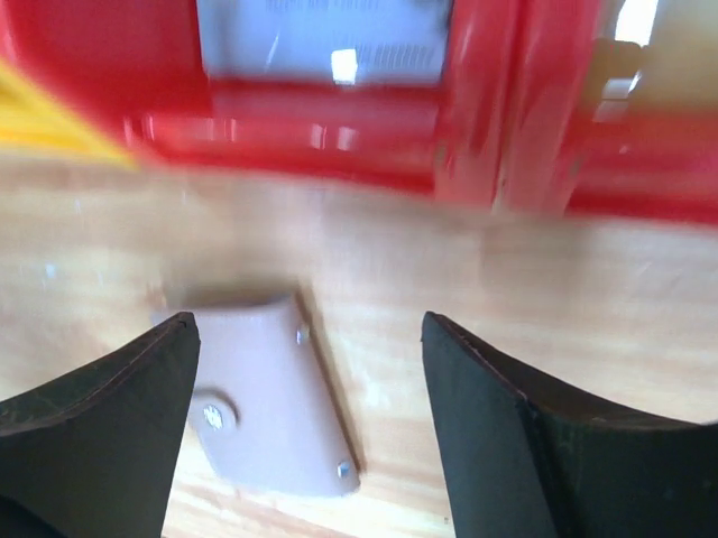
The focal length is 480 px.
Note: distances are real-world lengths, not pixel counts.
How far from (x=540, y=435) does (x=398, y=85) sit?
0.11m

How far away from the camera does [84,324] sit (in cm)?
26.5

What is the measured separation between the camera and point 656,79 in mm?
136

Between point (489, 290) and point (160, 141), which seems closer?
point (160, 141)

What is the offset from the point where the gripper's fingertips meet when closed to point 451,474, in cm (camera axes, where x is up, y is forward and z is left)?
(-3.3, -2.7, -4.4)

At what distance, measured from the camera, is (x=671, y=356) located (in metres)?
0.17

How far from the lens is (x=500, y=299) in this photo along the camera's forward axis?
17.9cm

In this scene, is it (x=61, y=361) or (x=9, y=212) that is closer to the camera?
(x=9, y=212)

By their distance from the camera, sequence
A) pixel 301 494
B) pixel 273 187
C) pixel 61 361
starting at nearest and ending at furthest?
pixel 273 187
pixel 301 494
pixel 61 361

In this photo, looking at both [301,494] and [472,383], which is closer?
[472,383]

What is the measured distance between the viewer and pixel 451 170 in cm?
12.6

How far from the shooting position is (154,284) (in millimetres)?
233

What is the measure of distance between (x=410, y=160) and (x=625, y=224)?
7.4 cm

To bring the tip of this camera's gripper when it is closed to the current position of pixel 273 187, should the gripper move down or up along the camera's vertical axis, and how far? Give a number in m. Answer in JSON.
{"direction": "up", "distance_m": 0.050}

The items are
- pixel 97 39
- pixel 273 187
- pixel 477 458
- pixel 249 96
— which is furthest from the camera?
pixel 273 187

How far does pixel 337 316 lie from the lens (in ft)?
0.67

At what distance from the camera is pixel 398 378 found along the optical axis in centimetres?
20.8

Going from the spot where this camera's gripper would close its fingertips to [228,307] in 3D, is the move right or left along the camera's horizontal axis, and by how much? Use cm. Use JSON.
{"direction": "left", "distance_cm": 3.6}

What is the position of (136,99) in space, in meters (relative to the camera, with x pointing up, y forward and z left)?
(0.054, 0.144, 0.070)

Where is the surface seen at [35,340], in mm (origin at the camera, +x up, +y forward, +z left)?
(-46, 289, 208)

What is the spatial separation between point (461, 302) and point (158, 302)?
150 mm

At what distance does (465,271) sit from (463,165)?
62mm

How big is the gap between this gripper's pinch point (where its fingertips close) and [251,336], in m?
0.06

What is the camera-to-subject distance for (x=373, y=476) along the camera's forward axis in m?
0.24

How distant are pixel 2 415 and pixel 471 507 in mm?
92

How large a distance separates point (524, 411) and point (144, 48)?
0.477 ft

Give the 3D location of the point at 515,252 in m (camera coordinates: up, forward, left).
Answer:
(0.006, 0.171, -0.053)
